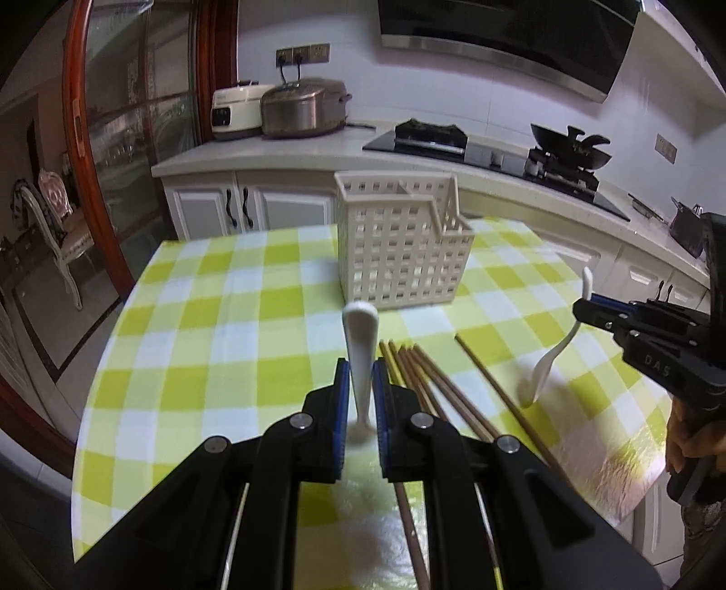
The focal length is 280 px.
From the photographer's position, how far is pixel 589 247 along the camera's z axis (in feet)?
1.817

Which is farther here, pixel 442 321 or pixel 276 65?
pixel 276 65

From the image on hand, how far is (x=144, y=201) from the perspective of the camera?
86.8cm

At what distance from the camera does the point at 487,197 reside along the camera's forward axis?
0.568 m

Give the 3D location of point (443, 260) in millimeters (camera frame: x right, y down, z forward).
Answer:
(91, -43, 303)

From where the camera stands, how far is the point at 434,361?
0.942ft

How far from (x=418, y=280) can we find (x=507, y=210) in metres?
0.419

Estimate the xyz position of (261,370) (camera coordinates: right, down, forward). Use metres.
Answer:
(-0.104, 0.074, 0.269)

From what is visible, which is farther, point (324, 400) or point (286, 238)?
point (286, 238)

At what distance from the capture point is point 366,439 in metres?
0.221

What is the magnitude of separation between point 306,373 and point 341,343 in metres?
0.053

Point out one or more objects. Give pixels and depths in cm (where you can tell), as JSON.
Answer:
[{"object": "cream perforated utensil basket", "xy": [403, 245], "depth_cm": 27.9}, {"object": "slim white spoon", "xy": [360, 320]}, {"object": "stove", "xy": [431, 137], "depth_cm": 70.4}, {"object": "chair", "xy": [54, 228]}, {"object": "kitchen counter", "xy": [318, 150], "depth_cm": 62.8}, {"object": "wok", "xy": [571, 145], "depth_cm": 54.6}]

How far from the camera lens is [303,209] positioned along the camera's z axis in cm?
73.5

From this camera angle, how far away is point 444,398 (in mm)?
253

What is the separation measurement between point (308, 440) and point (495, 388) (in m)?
0.250

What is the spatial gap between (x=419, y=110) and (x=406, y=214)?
3.234ft

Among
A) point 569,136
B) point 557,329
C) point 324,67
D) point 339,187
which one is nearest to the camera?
point 339,187

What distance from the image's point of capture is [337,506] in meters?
0.175
